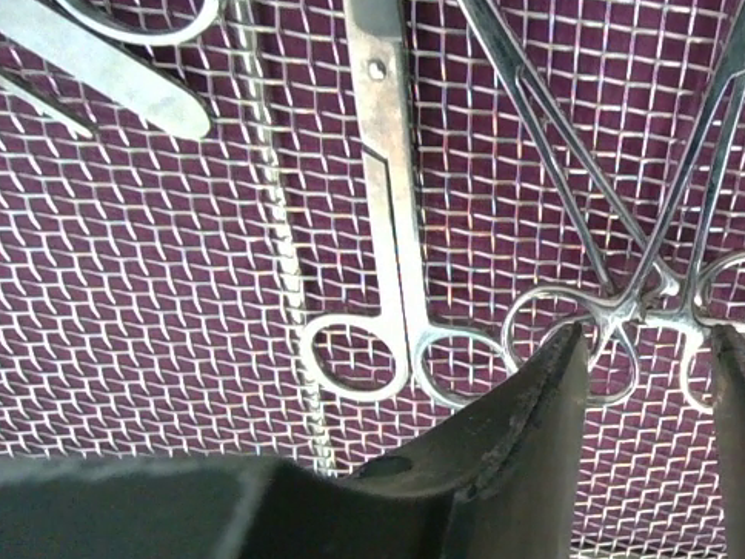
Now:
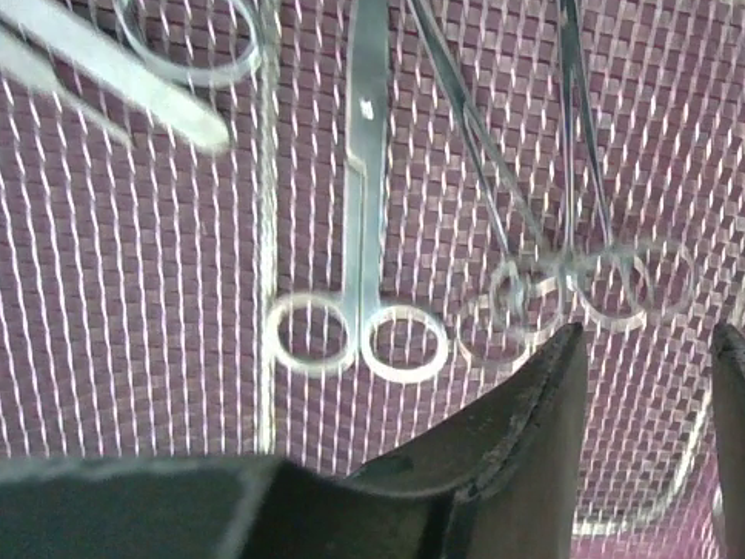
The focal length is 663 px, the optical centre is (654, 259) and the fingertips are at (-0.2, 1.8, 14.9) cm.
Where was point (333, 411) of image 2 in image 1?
[394, 439]
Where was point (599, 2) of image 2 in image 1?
out of view
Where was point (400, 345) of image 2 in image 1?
[462, 374]
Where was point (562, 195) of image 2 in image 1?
[663, 174]
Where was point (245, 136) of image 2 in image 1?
[233, 122]
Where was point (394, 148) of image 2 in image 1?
[422, 121]
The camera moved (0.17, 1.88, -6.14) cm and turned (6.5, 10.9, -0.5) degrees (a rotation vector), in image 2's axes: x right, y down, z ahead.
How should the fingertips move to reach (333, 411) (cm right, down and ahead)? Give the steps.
Same point in image 1: (394, 439)
Lens distortion: small
Without the rotation = (394, 439) rotated by (-6.5, -10.9, 0.5) degrees = (217, 544)
Disparity in y = 544 - 411 = 133 px
Pixels from centre = 544 - 259 = 285 px
Depth = (focal length * move down - pixels from centre * move ahead) / disparity = (663 * 1.88 - 285 * (-6.14)) / 133 = (1246.44 - (-1749.9)) / 133 = 2996.34 / 133 = 22.5 cm
Right of the camera = (x - centre x) * depth / focal length = (333 - 654) * 22.5 / 663 = -10.9 cm
Down from the camera = (y - centre y) * depth / focal length = (411 - 259) * 22.5 / 663 = 5.2 cm
Offset = (right, down, depth) - fingertips = (-10.9, 5.2, 22.5) - (-0.2, 1.8, 14.9) = (-10.7, 3.4, 7.6) cm
Between the fingers? no
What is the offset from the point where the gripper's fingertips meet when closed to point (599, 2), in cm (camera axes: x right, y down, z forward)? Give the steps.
Same point in image 1: out of view, so can't triangulate
Estimated depth ~ 17.9 cm
Right of the camera = (x - centre x) * depth / focal length = (599 - 654) * 17.9 / 663 = -1.5 cm
Down from the camera = (y - centre y) * depth / focal length = (2 - 259) * 17.9 / 663 = -6.9 cm
Offset = (right, down, depth) - fingertips = (-1.5, -6.9, 17.9) - (-0.2, 1.8, 14.9) = (-1.3, -8.7, 3.0) cm
Between the fingers? no
